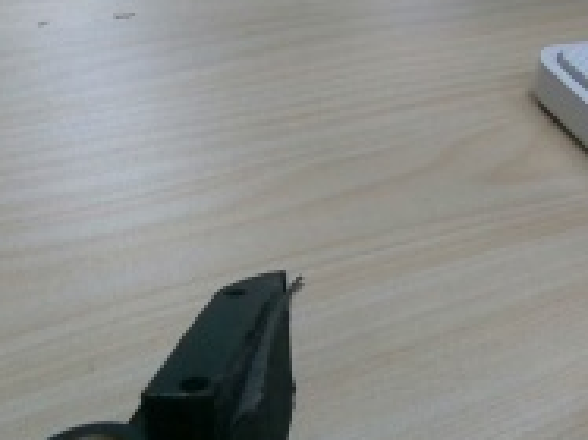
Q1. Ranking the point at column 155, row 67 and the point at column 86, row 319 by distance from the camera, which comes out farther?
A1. The point at column 155, row 67 is further away.

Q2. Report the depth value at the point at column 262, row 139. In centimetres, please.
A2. The point at column 262, row 139 sits about 25.3 centimetres away.

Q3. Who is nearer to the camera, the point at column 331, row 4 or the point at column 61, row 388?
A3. That would be the point at column 61, row 388.

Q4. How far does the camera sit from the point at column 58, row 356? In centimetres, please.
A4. 18.2 centimetres from the camera.

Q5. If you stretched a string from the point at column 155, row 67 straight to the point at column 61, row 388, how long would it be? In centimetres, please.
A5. Approximately 15.2 centimetres.

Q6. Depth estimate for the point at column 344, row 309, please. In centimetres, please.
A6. Roughly 19.3 centimetres from the viewpoint.

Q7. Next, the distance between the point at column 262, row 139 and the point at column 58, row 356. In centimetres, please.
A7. Best guess: 10.7 centimetres.

